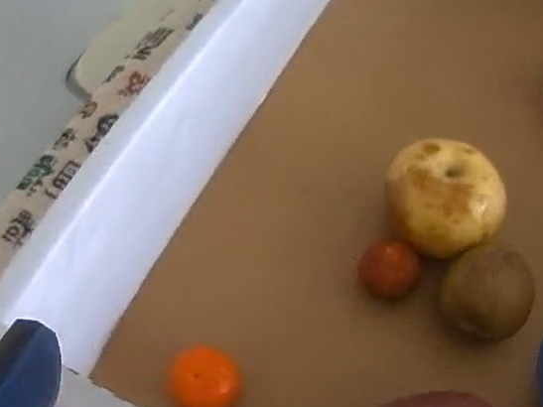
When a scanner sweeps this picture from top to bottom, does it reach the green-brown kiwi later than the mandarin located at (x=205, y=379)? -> no
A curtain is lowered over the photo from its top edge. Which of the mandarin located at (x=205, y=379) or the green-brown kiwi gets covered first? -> the green-brown kiwi
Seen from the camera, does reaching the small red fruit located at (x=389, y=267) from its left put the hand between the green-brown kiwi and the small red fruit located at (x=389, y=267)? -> no
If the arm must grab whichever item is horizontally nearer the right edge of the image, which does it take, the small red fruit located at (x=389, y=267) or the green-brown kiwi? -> the green-brown kiwi
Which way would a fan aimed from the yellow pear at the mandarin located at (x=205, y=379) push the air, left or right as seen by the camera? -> left
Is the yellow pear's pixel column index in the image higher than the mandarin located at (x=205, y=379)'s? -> yes
